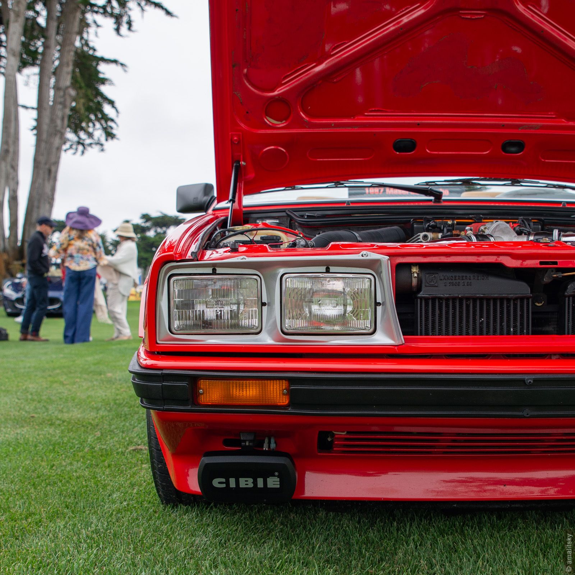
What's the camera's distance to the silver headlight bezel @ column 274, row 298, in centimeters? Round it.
Maybe 129 cm.

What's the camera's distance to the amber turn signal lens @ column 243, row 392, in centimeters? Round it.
Maybe 124 cm.

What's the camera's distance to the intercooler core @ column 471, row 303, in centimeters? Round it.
Maybe 132 cm.

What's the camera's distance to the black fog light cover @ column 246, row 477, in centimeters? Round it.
Maybe 126 cm.

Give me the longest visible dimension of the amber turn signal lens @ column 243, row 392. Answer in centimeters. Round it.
That's around 16 cm.

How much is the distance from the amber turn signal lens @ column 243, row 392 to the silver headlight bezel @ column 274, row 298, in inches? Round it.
It's about 7 in.

